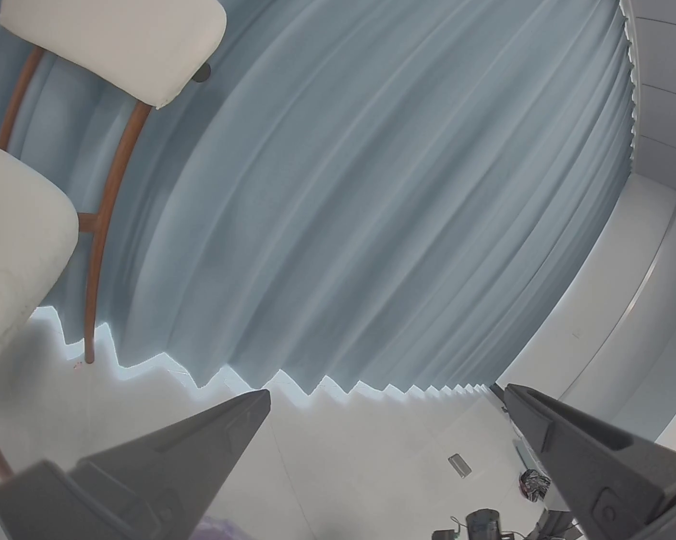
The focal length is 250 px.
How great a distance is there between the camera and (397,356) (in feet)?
3.254

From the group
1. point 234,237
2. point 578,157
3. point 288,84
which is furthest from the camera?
point 578,157

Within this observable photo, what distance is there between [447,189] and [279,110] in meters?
0.489

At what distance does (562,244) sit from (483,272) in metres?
0.818

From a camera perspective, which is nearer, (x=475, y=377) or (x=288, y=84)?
(x=288, y=84)

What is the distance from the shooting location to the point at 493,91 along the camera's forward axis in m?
0.564

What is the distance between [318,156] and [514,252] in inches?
38.76

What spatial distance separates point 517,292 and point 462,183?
918 millimetres

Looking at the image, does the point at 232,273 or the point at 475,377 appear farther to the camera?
the point at 475,377

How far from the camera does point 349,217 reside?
0.590m

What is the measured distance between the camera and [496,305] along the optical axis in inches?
44.28

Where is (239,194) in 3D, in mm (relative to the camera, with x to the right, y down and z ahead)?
(-214, -160, 517)

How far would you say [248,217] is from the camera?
1.694 feet

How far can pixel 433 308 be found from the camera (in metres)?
0.904

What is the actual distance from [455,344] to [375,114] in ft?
3.617

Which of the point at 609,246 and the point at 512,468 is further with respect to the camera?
the point at 609,246

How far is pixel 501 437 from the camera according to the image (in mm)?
1266

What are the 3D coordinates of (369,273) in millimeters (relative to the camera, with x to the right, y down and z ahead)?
(92, 11, 731)

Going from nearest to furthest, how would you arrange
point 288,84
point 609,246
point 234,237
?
point 288,84 < point 234,237 < point 609,246

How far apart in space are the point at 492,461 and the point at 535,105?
5.638 feet

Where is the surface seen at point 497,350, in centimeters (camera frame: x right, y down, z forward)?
(109.3, 57.5, 145.9)

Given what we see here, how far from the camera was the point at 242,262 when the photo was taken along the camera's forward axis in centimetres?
53.1

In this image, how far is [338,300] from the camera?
76.1 centimetres
